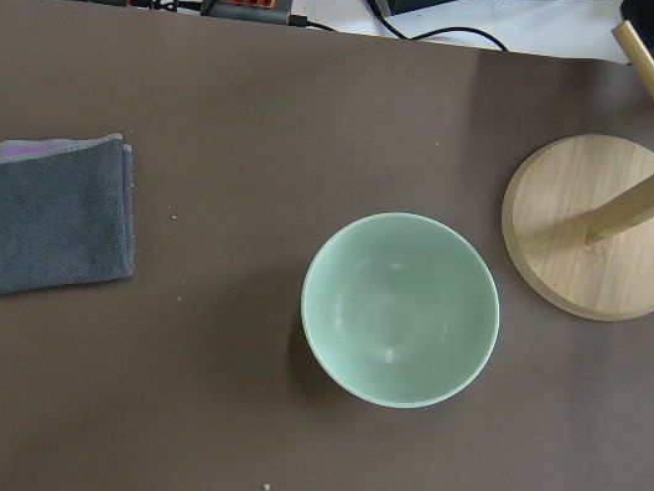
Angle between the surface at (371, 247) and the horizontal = 54°
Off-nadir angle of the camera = 14°
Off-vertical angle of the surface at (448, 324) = 42°
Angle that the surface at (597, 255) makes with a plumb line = 88°
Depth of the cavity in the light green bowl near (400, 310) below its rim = 1.8 in
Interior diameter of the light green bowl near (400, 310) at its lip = 4.8 in
